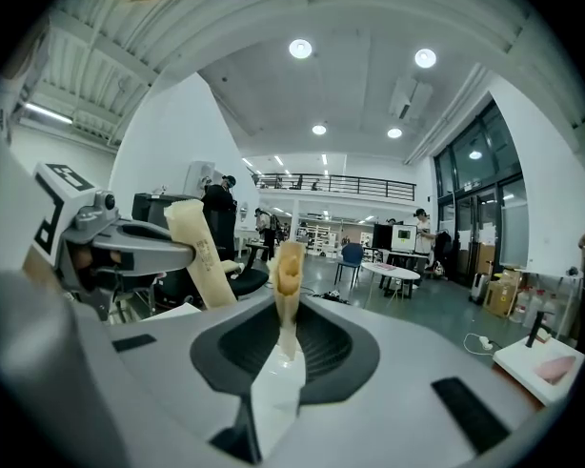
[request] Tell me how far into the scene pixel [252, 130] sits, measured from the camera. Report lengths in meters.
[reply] 5.866m
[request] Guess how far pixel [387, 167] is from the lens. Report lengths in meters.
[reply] 5.314m
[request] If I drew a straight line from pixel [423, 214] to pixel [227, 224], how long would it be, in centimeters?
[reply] 348.4cm
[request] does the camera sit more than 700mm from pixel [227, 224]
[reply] yes
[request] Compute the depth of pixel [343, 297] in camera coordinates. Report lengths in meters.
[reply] 1.994m
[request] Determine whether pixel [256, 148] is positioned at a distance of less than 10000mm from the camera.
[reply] yes
